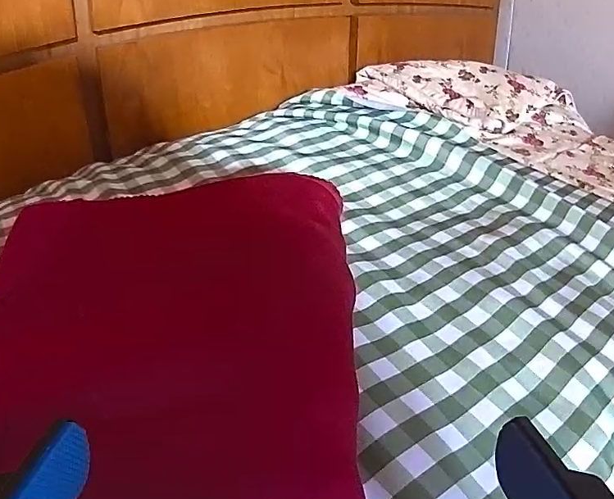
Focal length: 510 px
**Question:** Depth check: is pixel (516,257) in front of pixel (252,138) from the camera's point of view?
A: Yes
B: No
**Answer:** A: Yes

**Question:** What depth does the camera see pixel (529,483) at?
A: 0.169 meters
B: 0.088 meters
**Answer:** B: 0.088 meters

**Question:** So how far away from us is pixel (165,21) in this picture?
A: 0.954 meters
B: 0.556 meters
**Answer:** B: 0.556 meters

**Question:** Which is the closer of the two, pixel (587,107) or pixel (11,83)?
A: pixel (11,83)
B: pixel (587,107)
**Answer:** A: pixel (11,83)

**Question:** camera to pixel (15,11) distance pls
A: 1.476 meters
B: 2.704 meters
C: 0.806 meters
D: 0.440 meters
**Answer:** D: 0.440 meters

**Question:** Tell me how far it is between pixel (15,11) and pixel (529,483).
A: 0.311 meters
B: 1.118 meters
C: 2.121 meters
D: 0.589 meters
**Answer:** D: 0.589 meters

